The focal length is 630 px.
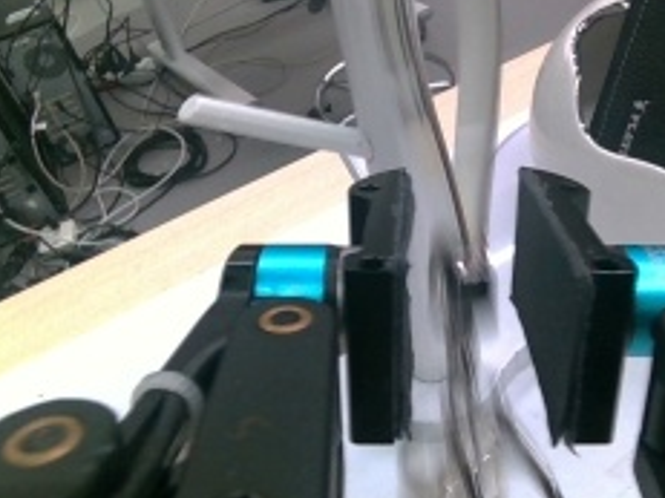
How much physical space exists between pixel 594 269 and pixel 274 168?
55.95 inches

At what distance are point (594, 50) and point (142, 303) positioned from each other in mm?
256

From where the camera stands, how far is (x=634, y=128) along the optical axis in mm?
234

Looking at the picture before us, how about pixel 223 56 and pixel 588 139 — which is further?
pixel 223 56

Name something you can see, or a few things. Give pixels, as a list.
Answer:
- small clear glass (476, 447)

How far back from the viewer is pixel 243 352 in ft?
0.236

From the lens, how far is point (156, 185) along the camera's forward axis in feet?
4.873

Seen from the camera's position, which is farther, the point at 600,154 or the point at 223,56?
the point at 223,56

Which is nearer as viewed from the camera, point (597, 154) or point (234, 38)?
point (597, 154)

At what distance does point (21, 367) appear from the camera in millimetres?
331

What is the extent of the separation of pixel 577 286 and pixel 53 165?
1593 millimetres

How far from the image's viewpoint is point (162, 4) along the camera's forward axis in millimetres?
1642

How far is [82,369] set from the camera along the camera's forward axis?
0.321 meters

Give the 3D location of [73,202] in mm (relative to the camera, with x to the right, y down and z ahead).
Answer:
(-583, -107, 1499)

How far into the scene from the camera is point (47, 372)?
32.5cm

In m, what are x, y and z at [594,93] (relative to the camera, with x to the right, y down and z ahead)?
(0.107, -0.063, 0.241)

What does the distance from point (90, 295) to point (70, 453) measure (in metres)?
0.329

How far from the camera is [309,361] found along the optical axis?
0.069m
